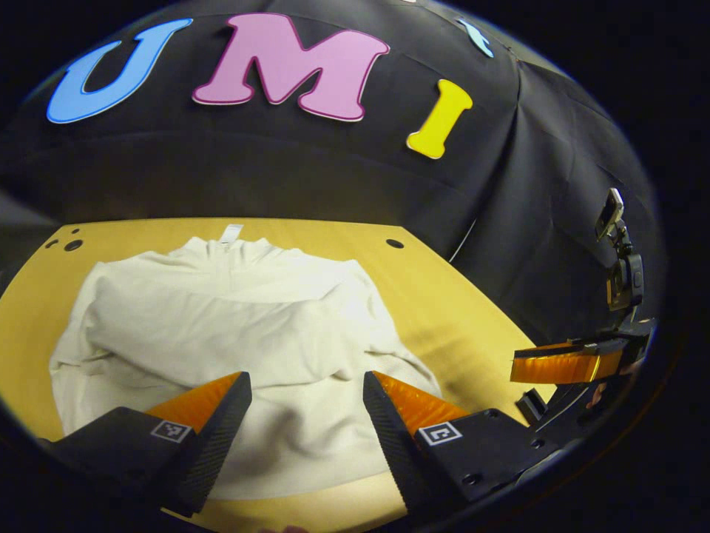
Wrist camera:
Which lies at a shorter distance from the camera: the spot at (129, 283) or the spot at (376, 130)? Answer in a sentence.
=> The closer one is the spot at (129, 283).
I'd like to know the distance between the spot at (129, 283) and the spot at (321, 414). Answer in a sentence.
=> I'd say 334 millimeters.
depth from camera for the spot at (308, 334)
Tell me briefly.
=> Around 240 millimeters.
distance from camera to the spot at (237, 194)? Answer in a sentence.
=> Its depth is about 480 millimeters.
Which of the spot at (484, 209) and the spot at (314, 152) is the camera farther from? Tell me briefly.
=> the spot at (484, 209)
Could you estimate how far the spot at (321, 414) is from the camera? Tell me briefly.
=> Maybe 186 millimeters.
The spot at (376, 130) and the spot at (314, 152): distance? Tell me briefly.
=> Estimated: 174 millimeters.
